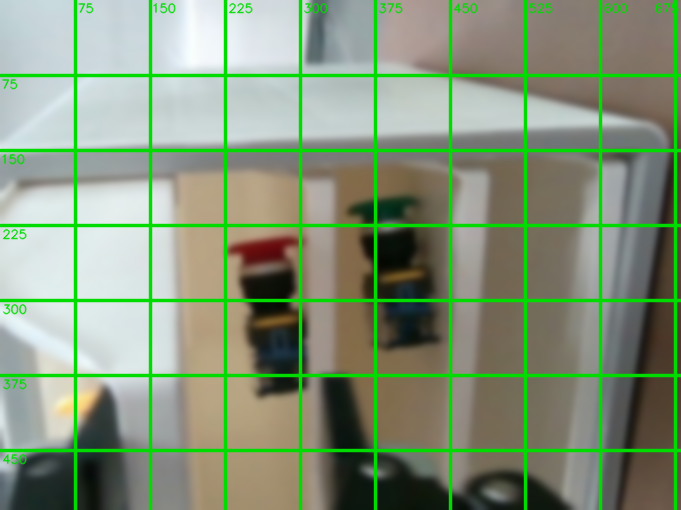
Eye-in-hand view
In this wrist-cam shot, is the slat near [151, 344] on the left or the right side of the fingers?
I'd say left.
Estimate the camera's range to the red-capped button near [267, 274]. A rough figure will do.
Roughly 343 mm.
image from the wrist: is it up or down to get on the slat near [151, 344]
Up, toward the slat near [151, 344].
